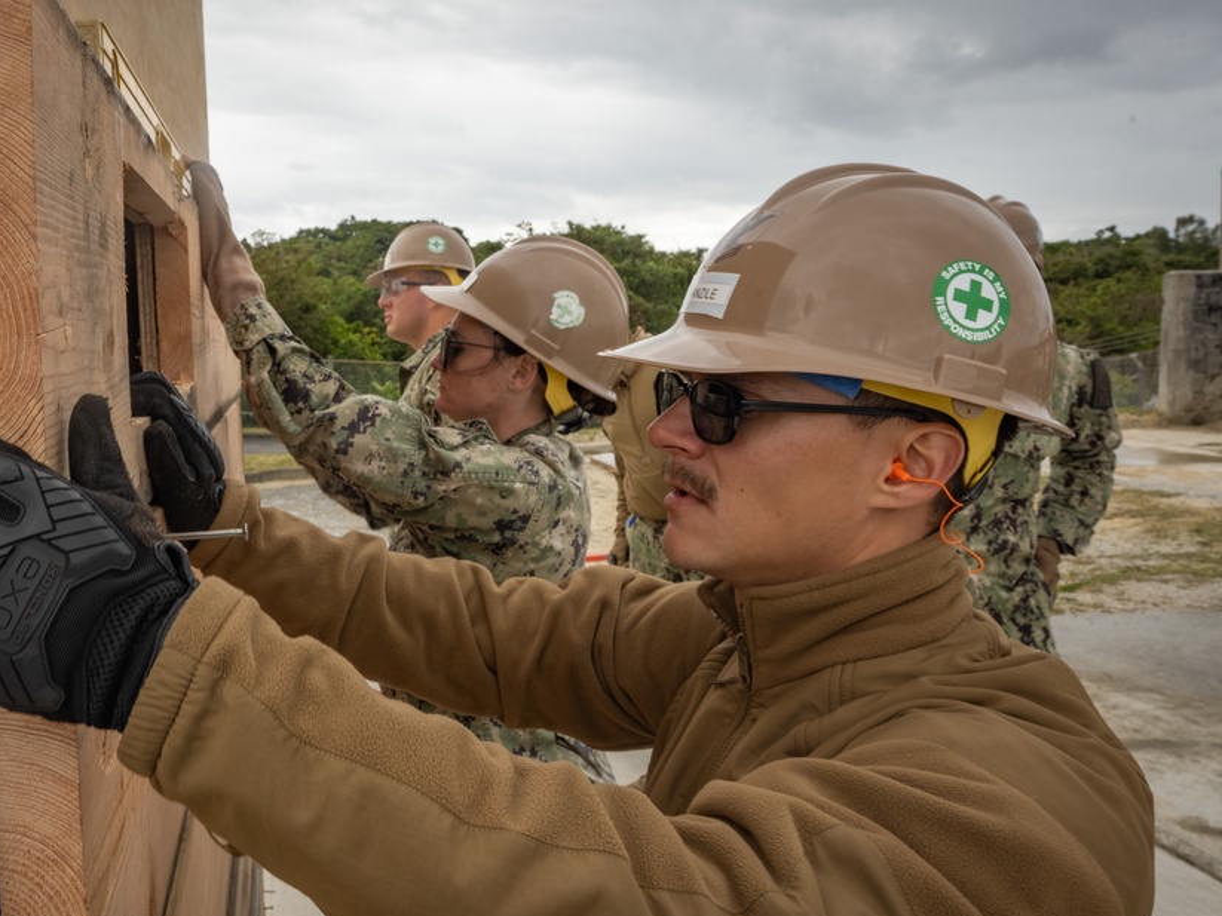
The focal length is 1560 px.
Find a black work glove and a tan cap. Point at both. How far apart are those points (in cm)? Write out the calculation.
Black work glove: pixel (30, 575), depth ≈ 91.2 cm
Tan cap: pixel (873, 294), depth ≈ 119.1 cm
Offset across the image ≈ 59.6 cm
Depth offset = 119.1 − 91.2 = 27.9 cm
Total distance = √(offset across the image² + depth offset²) = √(59.6² + 27.9²) = 65.8 cm
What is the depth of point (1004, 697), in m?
1.08
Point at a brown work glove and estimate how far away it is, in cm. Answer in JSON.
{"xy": [220, 245], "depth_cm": 174.6}
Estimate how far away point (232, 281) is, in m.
1.76
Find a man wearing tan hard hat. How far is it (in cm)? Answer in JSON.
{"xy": [471, 394], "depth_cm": 202.9}
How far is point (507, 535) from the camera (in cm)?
184.7
